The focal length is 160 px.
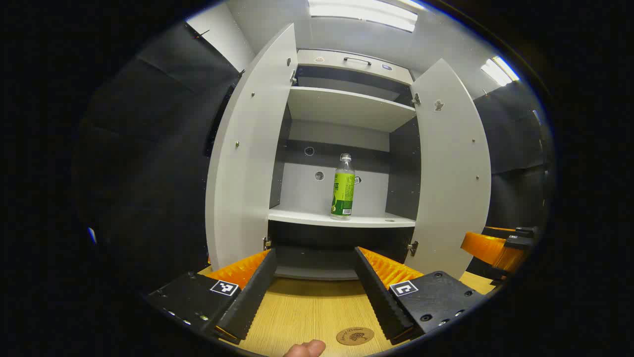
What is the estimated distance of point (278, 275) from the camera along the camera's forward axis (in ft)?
1.219

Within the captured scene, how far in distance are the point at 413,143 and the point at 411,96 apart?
0.737 feet

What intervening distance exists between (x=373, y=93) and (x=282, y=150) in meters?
0.500

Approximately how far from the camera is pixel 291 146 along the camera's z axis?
2.191 ft

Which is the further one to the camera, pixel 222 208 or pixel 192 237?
pixel 192 237

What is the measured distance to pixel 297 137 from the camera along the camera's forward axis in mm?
673

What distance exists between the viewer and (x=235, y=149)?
18.5cm

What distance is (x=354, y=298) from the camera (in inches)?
16.16

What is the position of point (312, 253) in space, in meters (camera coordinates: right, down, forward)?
(-0.015, 0.322, 0.556)

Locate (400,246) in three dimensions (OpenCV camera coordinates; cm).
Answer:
(30.7, 27.3, 47.1)

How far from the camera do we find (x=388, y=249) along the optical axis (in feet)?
1.813

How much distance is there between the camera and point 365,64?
455 mm

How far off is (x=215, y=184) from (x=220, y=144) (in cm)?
5.1

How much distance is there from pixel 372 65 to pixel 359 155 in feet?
1.536

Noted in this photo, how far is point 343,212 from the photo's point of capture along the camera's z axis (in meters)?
0.436

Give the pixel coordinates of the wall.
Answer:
(225, 37)

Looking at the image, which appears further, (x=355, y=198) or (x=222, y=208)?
(x=355, y=198)
